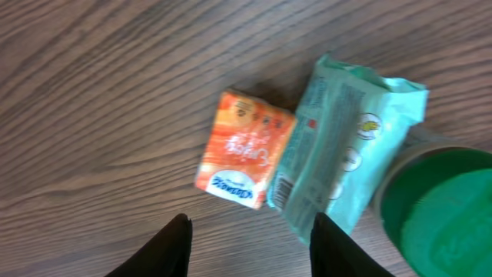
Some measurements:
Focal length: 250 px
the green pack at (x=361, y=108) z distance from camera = 122 millimeters
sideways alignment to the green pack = 57 millimeters right
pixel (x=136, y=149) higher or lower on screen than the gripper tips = higher
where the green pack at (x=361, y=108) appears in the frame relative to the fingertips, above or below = above
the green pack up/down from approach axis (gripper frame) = 32 millimeters up
